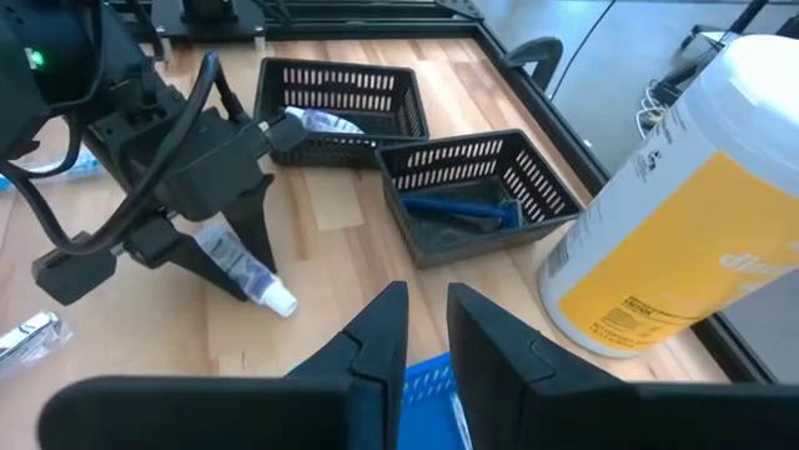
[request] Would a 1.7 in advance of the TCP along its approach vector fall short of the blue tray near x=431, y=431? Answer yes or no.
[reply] Yes.
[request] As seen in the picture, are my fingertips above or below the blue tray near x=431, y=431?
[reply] Above.
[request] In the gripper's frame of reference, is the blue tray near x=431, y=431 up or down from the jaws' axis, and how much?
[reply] 6.4 in down.
